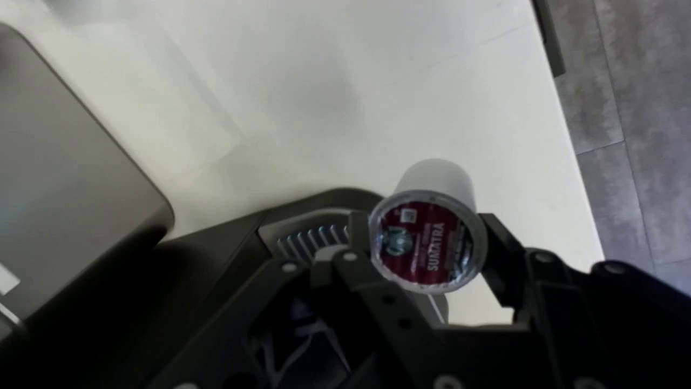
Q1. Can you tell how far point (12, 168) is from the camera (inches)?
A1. about 12.2 inches

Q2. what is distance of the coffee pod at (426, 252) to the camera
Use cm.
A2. about 15.6 centimetres

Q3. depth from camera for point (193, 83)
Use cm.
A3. about 34.0 centimetres

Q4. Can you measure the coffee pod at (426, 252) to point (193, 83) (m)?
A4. about 0.273 metres

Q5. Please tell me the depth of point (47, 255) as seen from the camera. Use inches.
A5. about 12.0 inches

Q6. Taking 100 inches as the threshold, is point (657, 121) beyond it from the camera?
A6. no

